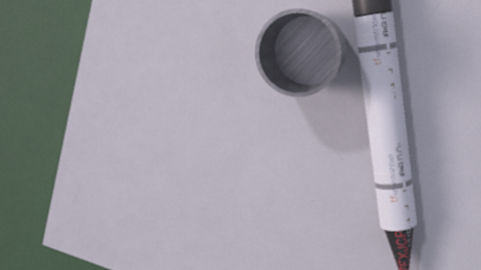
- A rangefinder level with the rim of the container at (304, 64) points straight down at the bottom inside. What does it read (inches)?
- About 1.3 inches.
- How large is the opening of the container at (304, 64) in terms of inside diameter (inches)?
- About 1.3 inches.
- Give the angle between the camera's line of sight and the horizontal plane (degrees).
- About 72°.
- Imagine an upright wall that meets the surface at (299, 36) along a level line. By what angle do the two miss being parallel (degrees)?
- About 90°.
